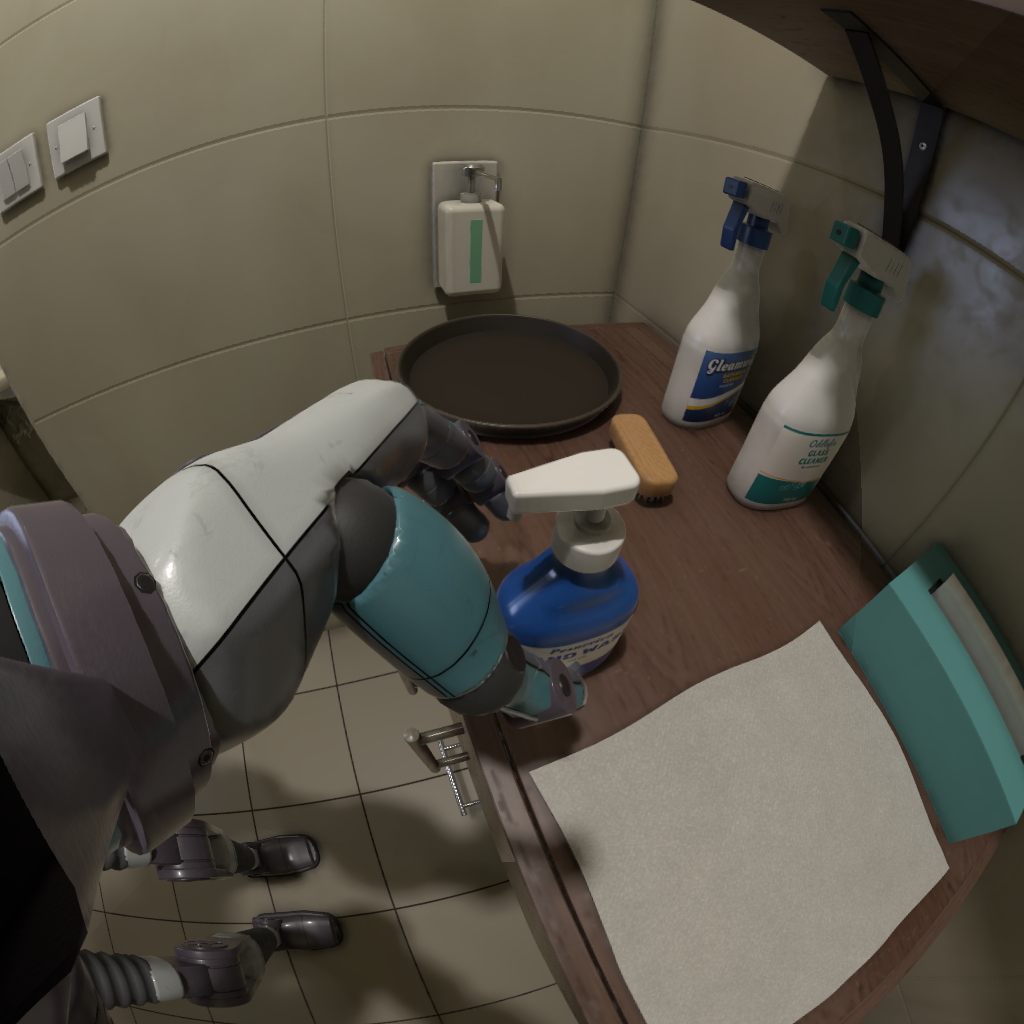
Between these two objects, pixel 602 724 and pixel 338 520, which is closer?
pixel 338 520

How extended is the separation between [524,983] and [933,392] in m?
1.240

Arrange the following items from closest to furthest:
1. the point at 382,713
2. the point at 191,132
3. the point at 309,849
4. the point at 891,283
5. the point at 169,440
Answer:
the point at 891,283 → the point at 191,132 → the point at 169,440 → the point at 309,849 → the point at 382,713

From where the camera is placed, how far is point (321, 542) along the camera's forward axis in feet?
0.267

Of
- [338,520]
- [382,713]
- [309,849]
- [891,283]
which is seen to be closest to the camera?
[338,520]

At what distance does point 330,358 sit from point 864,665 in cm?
75.6

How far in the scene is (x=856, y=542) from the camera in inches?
14.25

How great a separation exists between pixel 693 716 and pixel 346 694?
1.026 metres

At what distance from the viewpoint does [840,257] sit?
0.217 metres

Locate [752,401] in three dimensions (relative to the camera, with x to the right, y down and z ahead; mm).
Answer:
(295, -136, 480)

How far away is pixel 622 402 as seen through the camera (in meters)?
0.480

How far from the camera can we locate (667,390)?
448 millimetres

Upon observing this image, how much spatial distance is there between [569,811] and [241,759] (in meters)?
1.102

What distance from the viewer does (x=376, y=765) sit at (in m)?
0.931

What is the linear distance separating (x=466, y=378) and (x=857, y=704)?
1.635ft

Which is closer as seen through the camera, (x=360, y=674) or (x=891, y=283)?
(x=891, y=283)

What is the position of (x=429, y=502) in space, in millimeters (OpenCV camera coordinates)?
(-45, -5, 239)

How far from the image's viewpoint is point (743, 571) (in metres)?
0.335

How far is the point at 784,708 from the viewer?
0.252 metres

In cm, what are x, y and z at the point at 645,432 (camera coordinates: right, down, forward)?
(12.2, -7.3, 39.1)

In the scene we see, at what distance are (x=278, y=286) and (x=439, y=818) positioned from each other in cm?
109.6

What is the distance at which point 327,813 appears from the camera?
2.730 ft

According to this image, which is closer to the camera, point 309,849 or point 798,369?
point 798,369
